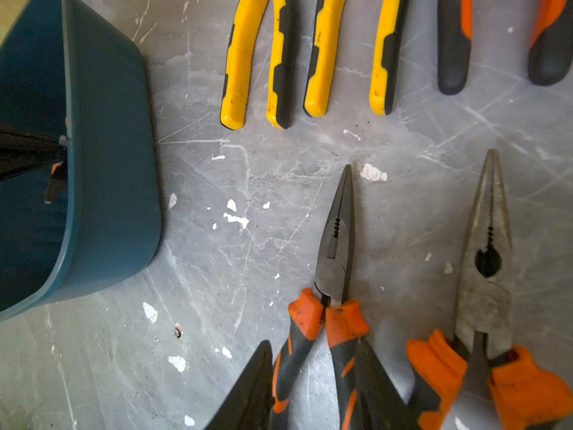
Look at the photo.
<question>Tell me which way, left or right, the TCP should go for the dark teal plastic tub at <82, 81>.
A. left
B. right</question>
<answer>A. left</answer>
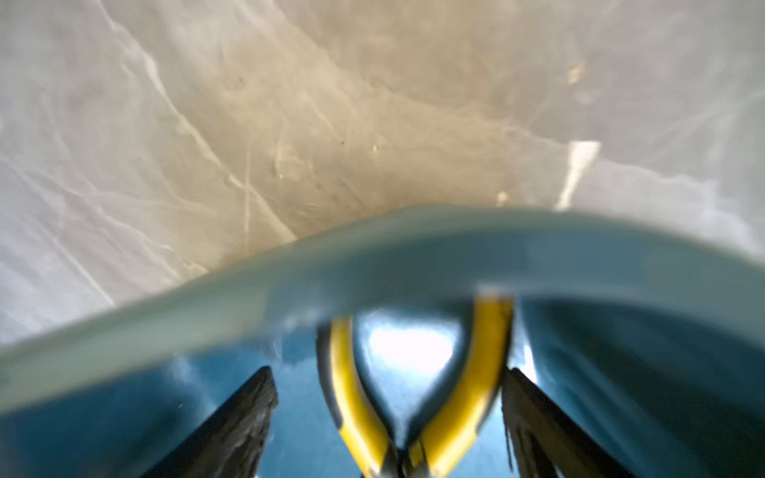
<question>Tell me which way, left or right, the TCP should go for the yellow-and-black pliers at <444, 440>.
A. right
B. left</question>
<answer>A. right</answer>
